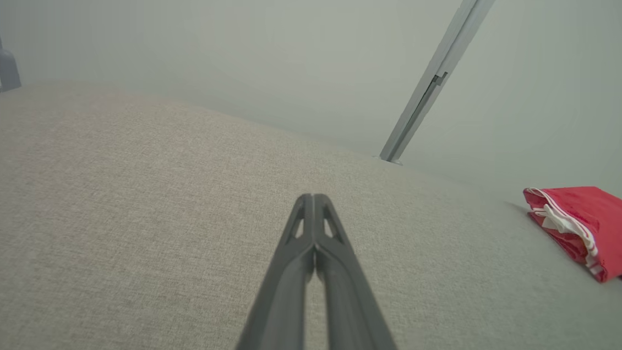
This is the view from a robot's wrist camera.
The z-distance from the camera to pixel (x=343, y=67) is 25in.
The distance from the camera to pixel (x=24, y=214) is 7in.
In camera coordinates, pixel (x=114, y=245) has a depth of 7in.
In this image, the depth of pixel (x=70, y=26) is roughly 22in.
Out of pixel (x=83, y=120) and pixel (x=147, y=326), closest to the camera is pixel (x=147, y=326).
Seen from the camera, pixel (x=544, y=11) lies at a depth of 22in.
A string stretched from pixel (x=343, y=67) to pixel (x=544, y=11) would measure 18in.
